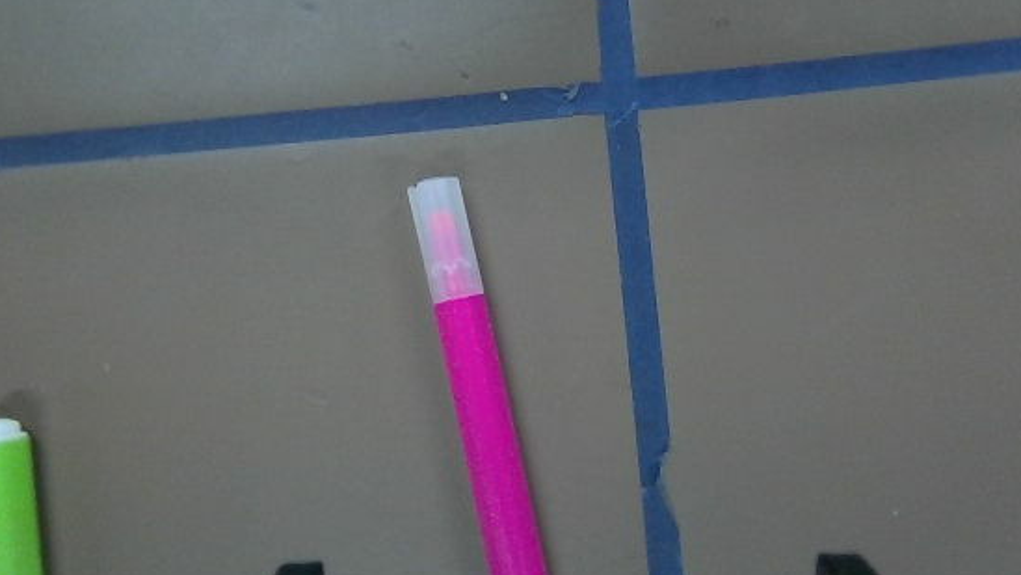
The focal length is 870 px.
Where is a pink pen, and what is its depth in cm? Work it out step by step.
Pixel: (504, 507)
Edges: (459, 415), (510, 404)
Span in pixels = sqrt((510 - 459)^2 + (415 - 404)^2) = 52 px
True span ≈ 1.5 cm
Depth = focal length * true span / span in pixels = 870 * 1.5 / 52 = 25.1 cm
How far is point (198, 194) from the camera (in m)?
0.26
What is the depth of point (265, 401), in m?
0.26
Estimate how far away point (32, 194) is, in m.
0.27
